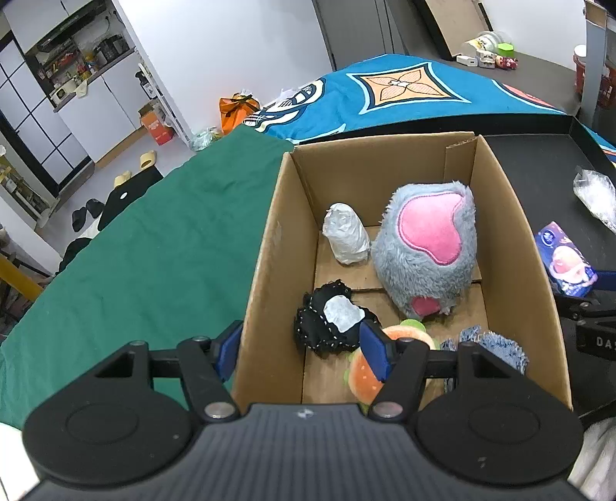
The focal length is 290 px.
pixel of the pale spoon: Can't see any pale spoon
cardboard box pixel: column 265, row 247
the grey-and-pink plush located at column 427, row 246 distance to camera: 16 cm
